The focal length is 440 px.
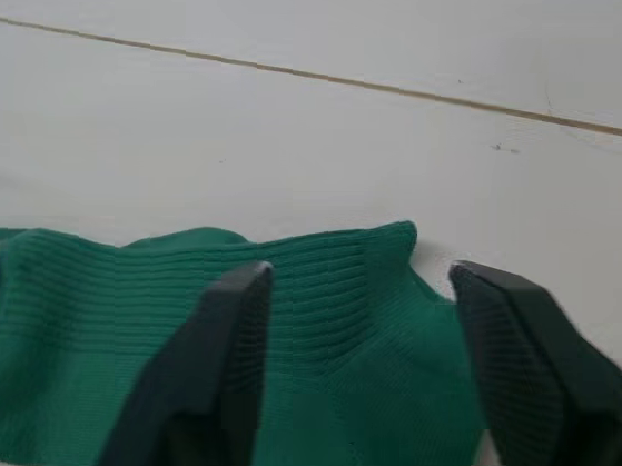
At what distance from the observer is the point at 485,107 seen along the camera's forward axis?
189 millimetres

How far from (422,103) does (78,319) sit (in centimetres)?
16.4

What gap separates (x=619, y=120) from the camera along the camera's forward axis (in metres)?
0.172

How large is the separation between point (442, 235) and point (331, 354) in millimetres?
54

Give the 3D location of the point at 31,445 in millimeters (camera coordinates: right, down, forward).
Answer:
(-87, 67, 139)

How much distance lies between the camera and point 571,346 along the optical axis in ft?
0.211

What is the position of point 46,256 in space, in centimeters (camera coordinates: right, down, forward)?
(-9.5, 0.8, 15.8)

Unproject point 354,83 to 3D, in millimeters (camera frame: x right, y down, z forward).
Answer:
(21, -73, 212)

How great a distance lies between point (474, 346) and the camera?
0.089 meters

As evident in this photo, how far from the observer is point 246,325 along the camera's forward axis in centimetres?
7.5

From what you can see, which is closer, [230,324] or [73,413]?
[230,324]

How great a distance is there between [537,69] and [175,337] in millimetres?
201

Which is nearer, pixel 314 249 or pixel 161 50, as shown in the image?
pixel 314 249

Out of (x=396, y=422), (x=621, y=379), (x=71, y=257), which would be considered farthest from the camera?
(x=71, y=257)

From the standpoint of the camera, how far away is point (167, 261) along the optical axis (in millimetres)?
165

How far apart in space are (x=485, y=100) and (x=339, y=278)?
114 millimetres

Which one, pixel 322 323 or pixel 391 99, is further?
pixel 391 99

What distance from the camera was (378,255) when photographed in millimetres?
143

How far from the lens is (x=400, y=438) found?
113 millimetres

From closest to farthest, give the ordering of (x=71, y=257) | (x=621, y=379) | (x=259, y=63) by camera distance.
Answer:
(x=621, y=379)
(x=71, y=257)
(x=259, y=63)

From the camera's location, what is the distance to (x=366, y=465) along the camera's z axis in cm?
11.1

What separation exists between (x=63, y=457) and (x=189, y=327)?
0.102 meters

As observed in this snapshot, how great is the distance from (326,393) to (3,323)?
0.357 feet
